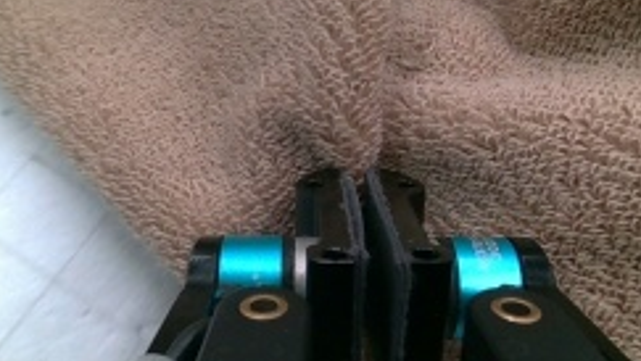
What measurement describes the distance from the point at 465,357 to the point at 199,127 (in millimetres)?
64

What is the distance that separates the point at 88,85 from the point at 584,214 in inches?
3.72

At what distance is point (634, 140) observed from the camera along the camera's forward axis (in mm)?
97

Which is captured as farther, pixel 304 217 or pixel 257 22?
pixel 257 22

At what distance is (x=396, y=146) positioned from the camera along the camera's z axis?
11.2 centimetres

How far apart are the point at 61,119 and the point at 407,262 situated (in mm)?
73

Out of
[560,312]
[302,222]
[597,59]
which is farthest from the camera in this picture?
[597,59]

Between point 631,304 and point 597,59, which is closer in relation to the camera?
point 631,304

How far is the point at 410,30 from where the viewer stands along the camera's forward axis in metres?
0.123

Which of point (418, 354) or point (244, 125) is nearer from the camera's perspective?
point (418, 354)

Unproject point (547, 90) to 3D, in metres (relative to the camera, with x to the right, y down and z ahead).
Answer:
(0.042, -0.016, 0.107)

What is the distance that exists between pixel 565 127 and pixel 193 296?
0.067 meters

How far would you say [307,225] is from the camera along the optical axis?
91 millimetres

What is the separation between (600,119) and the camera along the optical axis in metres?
0.099

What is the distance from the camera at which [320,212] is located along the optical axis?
0.289 feet

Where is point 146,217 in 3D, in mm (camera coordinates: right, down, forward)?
(-30, 6, 98)

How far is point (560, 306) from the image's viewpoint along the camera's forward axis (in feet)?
0.254

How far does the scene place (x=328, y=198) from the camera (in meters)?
0.091

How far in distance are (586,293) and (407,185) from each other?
0.036 m

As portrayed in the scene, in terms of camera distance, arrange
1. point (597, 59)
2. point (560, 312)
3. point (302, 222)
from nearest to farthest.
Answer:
1. point (560, 312)
2. point (302, 222)
3. point (597, 59)

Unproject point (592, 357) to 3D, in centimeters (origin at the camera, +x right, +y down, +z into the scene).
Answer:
(3.0, 1.9, 6.4)

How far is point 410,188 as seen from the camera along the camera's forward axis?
9.6cm
